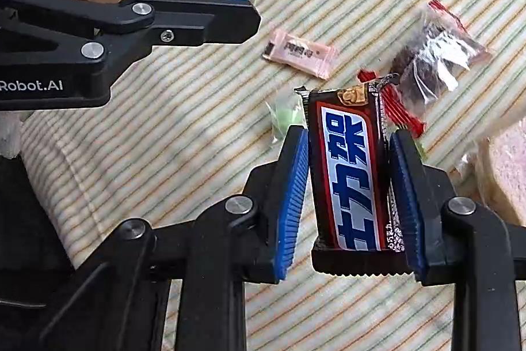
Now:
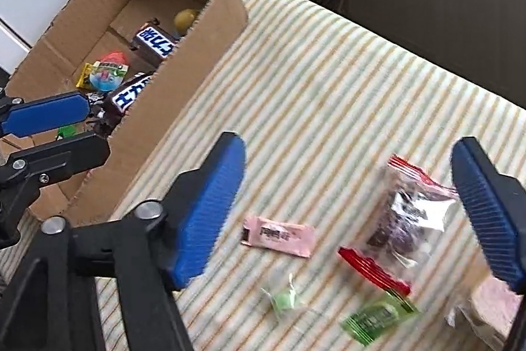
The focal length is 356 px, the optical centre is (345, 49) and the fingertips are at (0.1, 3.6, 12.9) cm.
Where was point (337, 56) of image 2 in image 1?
out of view
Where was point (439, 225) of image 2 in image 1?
[467, 63]
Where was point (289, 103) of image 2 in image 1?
out of view
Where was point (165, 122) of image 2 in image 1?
out of view
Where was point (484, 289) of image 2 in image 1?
[504, 144]
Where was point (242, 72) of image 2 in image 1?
out of view
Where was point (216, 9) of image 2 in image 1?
out of view
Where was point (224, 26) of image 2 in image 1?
out of view
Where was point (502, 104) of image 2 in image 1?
out of view
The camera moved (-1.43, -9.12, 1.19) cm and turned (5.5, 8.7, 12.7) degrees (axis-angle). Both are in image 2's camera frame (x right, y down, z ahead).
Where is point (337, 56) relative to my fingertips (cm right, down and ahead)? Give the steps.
Match in image 1: out of view, so can't triangulate
Depth ≈ 28.3 cm
Right of the camera = (x − centre x) × depth / focal length = (337 − 345) × 28.3 / 356 = -0.6 cm
Down from the camera = (y − centre y) × depth / focal length = (56 − 49) × 28.3 / 356 = 0.6 cm
From the fingertips = (right, down, depth) − fingertips = (-0.6, 0.6, 28.3) − (0.1, 3.6, 12.9) = (-0.7, -3.0, 15.4) cm
Between the fingers? no
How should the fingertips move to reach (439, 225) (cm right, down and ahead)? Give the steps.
Match in image 1: (467, 63)
Lens distortion: too large to triangulate
Depth ≈ 19.0 cm
Right of the camera ≈ 5.7 cm
Down from the camera ≈ 10.6 cm
From the fingertips = (right, down, depth) − fingertips = (5.7, 10.6, 19.0) − (0.1, 3.6, 12.9) = (5.6, 7.0, 6.1) cm
Between the fingers? no
